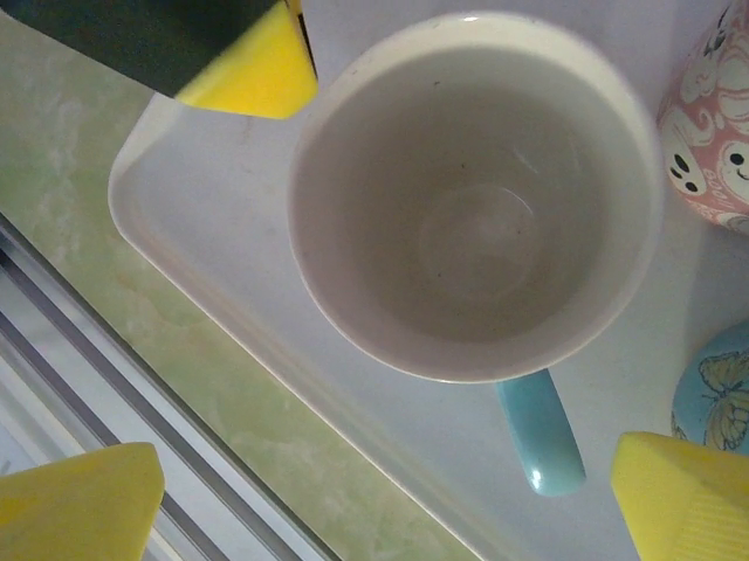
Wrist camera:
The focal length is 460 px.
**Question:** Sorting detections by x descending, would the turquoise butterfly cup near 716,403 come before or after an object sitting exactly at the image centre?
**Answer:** Before.

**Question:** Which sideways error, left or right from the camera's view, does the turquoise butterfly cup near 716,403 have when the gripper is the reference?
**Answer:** Right.

